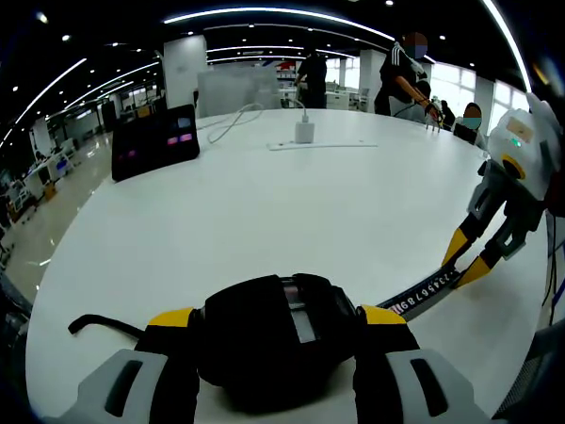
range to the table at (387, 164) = 40.6 cm
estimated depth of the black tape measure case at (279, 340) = 6.8 cm
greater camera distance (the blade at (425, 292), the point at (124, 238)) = the point at (124, 238)
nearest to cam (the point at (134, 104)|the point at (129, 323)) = the point at (129, 323)
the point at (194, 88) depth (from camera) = 333.6 cm
